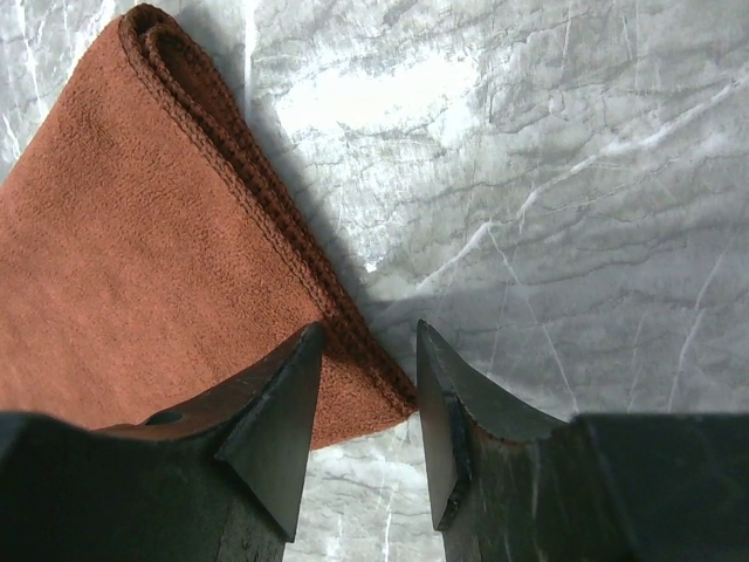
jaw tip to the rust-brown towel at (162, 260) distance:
87 mm
